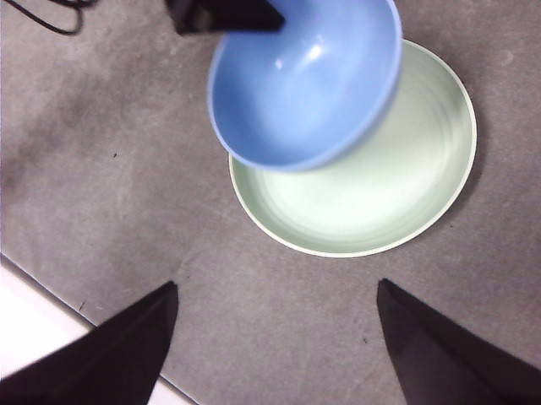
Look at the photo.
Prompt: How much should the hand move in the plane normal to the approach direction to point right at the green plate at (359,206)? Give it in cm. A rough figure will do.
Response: Right by 7 centimeters, down by 5 centimeters

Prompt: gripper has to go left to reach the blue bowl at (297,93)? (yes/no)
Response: No

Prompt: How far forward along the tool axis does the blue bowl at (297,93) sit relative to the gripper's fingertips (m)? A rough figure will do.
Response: Around 0.19 meters

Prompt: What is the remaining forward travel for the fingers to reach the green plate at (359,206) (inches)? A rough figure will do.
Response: Around 7 inches

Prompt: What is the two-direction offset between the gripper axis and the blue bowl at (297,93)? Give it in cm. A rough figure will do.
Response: Right by 1 centimeter, up by 4 centimeters

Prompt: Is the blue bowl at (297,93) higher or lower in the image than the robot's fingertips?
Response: Higher

